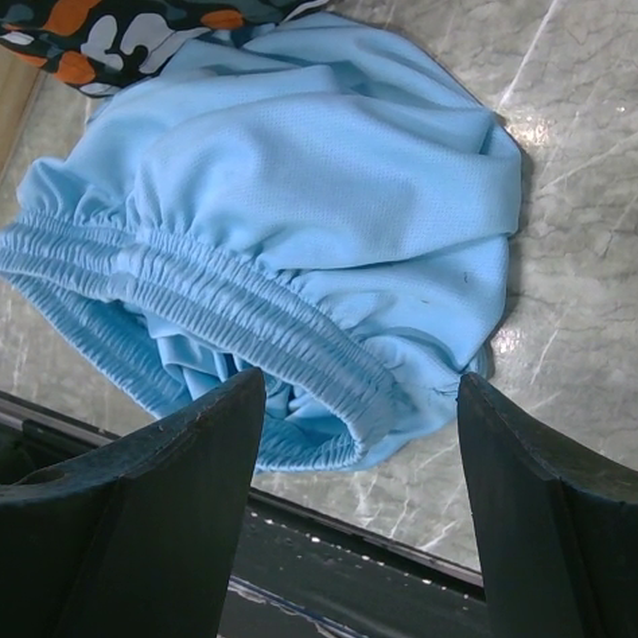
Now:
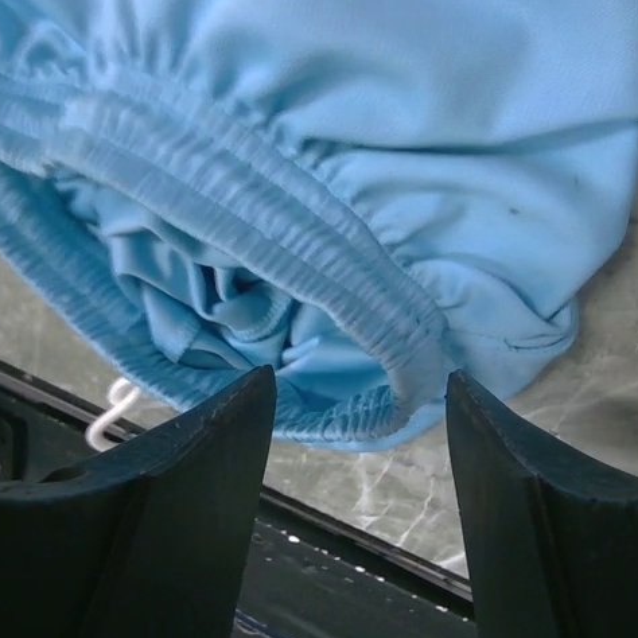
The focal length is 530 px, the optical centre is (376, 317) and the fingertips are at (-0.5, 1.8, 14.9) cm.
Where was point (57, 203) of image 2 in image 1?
[111, 305]
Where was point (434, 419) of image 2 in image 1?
[400, 443]
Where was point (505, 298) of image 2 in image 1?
[428, 359]
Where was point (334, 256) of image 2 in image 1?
[308, 345]
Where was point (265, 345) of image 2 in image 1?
[275, 399]
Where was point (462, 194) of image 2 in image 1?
[390, 292]
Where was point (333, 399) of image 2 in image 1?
[329, 434]
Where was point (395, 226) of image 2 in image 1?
[349, 317]
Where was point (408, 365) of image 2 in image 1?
[362, 416]
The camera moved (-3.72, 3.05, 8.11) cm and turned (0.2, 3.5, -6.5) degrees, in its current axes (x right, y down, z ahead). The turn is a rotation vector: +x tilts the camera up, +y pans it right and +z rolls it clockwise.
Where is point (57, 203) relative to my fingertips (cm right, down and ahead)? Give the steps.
Same point in image 1: (111, 305)
Lens distortion: small
With the camera's turn undone = (111, 305) rotated by (-0.2, -3.5, 6.5) degrees = (72, 274)
Disparity in y = 274 - 203 = 71 px
Pixels from centre = 274 - 317 = -43 px
Depth = (focal length * move down - pixels from centre * move ahead) / disparity = (530 * 3.05 - (-43) * 8.11) / 71 = (1616.5 - (-348.73)) / 71 = 1965.23 / 71 = 27.7 cm
Right of the camera ~ -16.9 cm
Down from the camera ~ -6.0 cm
Offset = (right, down, depth) - fingertips = (-16.9, -6.0, 27.7) - (-0.5, 1.8, 14.9) = (-16.4, -7.8, 12.8) cm
Would closing now pinch that exact spot? no
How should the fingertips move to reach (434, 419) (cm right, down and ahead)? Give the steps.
Same point in image 1: (400, 443)
Lens distortion: small
With the camera's turn undone = (400, 443) rotated by (-0.2, -3.5, 6.5) degrees = (353, 445)
Disparity in x = 353 - 434 = -81 px
Pixels from centre = 353 - 376 = -23 px
Depth = (focal length * move right - pixels from centre * move ahead) / disparity = (530 * (-3.72) - (-23) * 8.11) / (-81) = (-1971.6 - (-186.53)) / (-81) = -1785.07 / (-81) = 22.0 cm
Right of the camera = (x - centre x) * depth / focal length = (434 - 376) * 22.0 / 530 = 2.4 cm
Down from the camera = (y - centre y) * depth / focal length = (419 - 317) * 22.0 / 530 = 4.2 cm
Offset = (right, down, depth) - fingertips = (2.4, 4.2, 22.0) - (-0.5, 1.8, 14.9) = (2.9, 2.4, 7.1) cm
Would closing now pinch that exact spot? no
